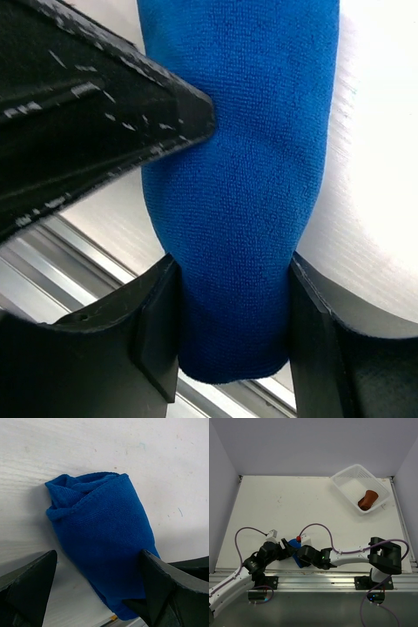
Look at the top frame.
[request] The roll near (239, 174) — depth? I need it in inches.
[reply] 3.9 inches
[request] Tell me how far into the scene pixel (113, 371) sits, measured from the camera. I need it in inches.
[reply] 2.5 inches
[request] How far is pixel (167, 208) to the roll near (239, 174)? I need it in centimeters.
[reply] 2.6 centimeters
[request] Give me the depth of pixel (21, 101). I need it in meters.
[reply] 0.077 meters
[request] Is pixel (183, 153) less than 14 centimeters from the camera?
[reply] yes
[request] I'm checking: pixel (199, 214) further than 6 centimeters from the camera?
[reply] yes
